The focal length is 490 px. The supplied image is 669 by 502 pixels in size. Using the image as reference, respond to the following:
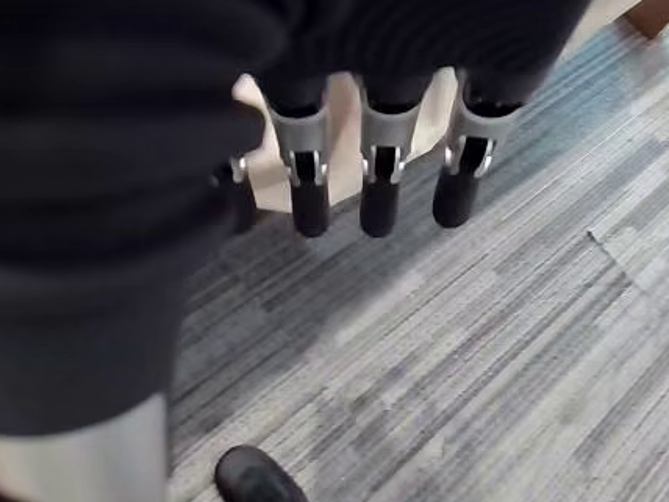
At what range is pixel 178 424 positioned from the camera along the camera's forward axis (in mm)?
561

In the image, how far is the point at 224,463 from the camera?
1.763ft

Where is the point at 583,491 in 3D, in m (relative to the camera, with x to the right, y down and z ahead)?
(0.317, 0.305, 0.566)

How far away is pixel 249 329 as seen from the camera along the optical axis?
0.625 meters

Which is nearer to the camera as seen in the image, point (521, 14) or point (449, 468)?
point (521, 14)

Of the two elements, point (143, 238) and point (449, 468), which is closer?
point (143, 238)

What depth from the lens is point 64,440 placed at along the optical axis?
8.5 cm

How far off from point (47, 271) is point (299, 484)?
0.544 m

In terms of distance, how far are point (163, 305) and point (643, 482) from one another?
0.722 metres

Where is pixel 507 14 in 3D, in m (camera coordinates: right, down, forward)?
(0.026, -0.035, 0.078)

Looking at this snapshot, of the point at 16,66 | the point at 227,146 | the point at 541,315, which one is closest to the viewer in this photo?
the point at 16,66

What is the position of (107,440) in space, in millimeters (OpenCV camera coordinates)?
(-42, 35, 89)

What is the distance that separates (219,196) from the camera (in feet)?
0.274

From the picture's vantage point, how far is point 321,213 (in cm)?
19.2

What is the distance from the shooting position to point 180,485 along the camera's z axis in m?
0.530

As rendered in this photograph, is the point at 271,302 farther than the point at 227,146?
Yes

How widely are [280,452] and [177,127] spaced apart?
551 millimetres

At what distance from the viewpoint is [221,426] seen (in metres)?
0.564

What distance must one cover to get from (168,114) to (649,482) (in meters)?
0.745

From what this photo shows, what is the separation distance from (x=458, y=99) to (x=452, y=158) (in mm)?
25

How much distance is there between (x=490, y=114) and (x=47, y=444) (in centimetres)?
11.6

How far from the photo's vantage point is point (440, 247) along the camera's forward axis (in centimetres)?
72.1

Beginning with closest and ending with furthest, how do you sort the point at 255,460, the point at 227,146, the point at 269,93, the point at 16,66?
the point at 16,66
the point at 227,146
the point at 269,93
the point at 255,460
